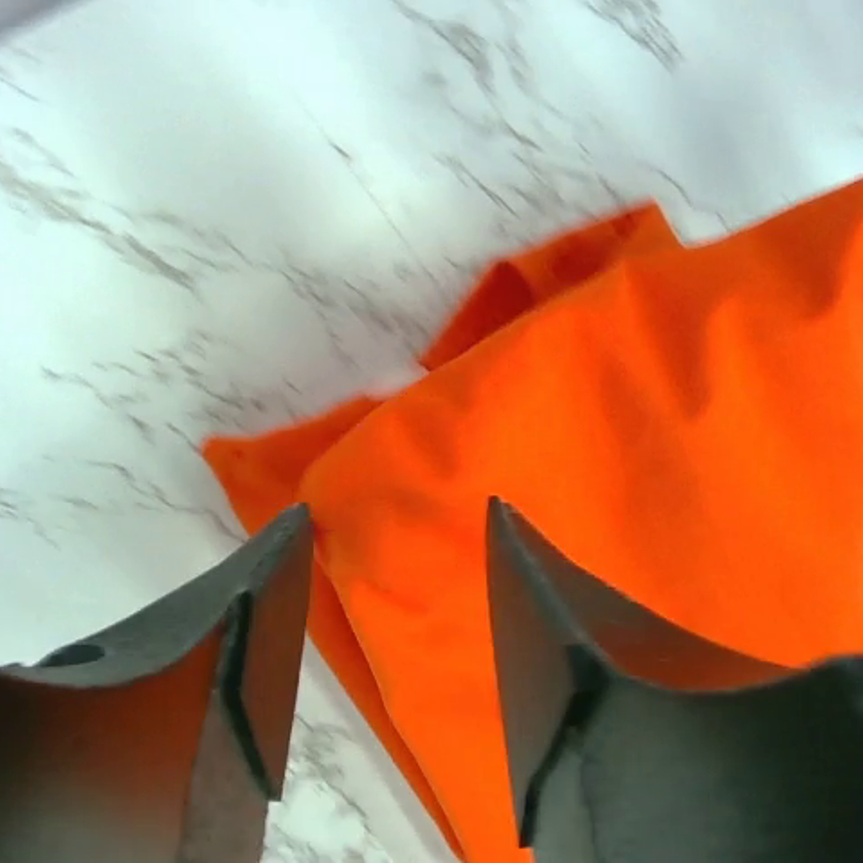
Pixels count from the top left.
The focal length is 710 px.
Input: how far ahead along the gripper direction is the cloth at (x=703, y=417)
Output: 39 millimeters
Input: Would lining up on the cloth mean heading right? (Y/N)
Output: Y
